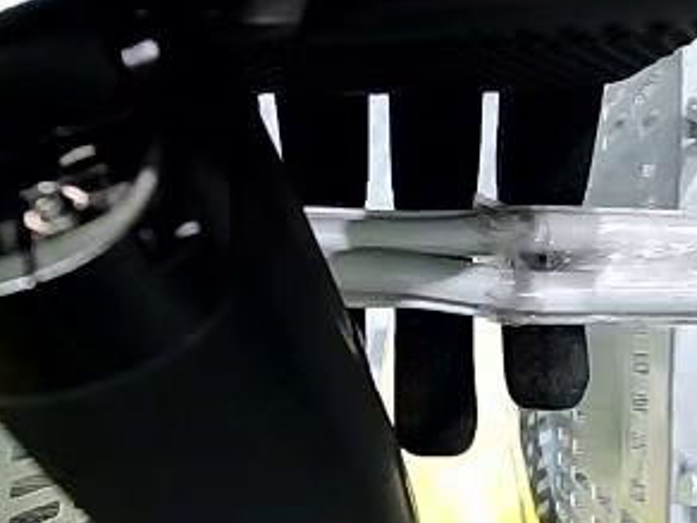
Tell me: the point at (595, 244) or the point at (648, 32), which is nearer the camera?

The point at (648, 32)

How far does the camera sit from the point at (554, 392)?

11.7 cm

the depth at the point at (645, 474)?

24.3 cm

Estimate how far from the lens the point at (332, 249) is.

10.4 cm

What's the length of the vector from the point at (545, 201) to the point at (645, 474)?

16.7 cm

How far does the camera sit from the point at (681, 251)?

10.1 cm

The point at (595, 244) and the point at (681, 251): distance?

1.3 cm

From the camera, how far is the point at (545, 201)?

11.8 cm

